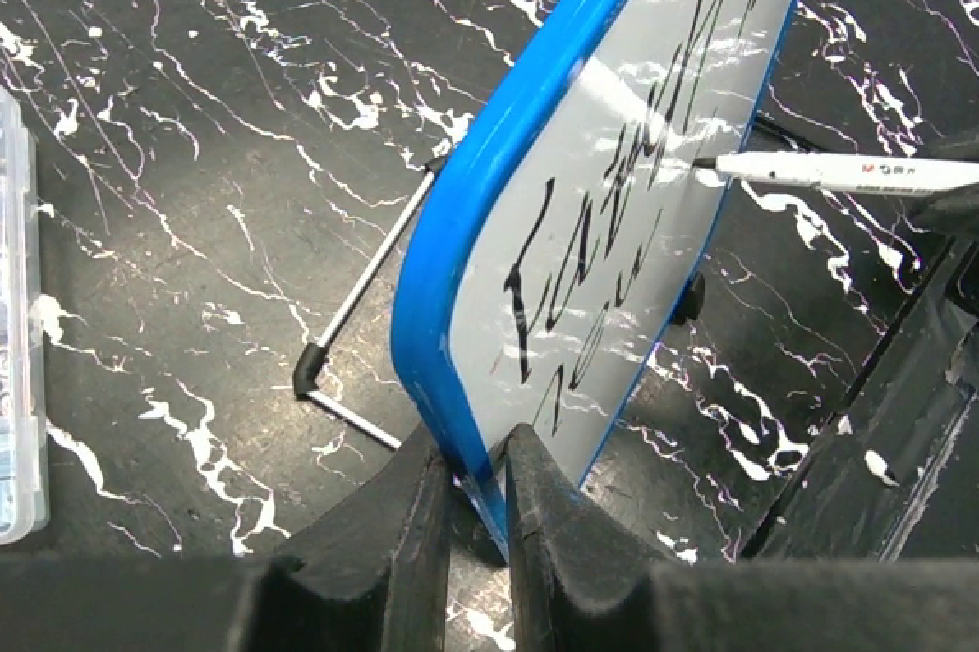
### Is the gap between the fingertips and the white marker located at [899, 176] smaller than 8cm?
No.

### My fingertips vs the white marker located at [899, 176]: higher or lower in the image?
Lower.

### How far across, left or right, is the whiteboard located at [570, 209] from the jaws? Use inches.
0.6in right.

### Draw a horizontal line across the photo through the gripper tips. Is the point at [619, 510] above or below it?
Below.

